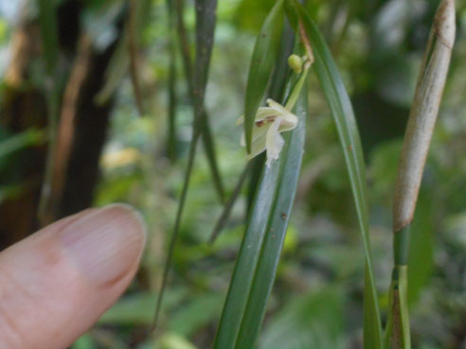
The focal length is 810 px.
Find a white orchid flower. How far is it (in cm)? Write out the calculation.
Location: (269, 130)
Opposite edges: (248, 160), (281, 105)
Span in the image = √((281 - 248)² + (160 - 105)²) = 64 px
Real span ≈ 1.2 cm
Depth = focal length · real span / span in the image = 810 · 1.2 / 64 = 15.2 cm
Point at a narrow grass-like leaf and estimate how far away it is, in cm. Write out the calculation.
Location: (352, 164)
Opposite edges: (298, 5), (381, 345)
Span in the image = √((381 - 298)² + (345 - 5)²) = 350 px
Real span ≈ 6.8 cm
Depth = focal length · real span / span in the image = 810 · 6.8 / 350 = 15.7 cm
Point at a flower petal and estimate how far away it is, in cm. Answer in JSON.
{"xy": [274, 141], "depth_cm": 15.1}
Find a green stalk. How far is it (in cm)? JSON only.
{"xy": [420, 150], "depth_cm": 15.0}
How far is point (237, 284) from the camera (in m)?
0.15
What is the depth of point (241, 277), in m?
0.15
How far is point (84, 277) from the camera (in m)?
0.18
